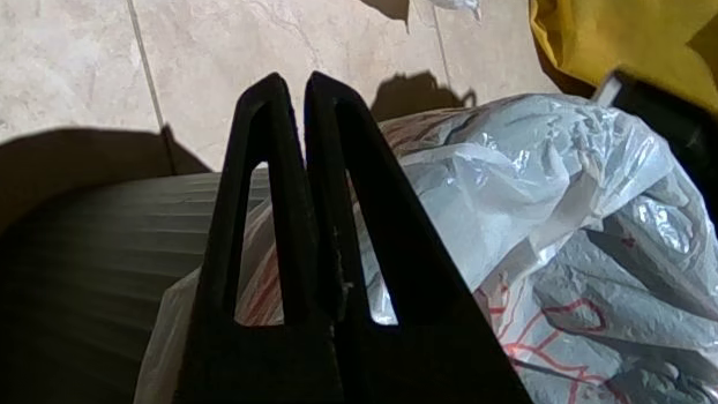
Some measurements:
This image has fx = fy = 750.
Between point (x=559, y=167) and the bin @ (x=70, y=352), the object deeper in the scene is the bin @ (x=70, y=352).
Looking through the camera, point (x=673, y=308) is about 29.9 centimeters away.
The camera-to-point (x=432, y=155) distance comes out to 18.6 centimeters.
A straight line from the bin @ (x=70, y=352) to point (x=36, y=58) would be 17.2 centimeters long.
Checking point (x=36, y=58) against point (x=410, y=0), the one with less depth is point (x=36, y=58).
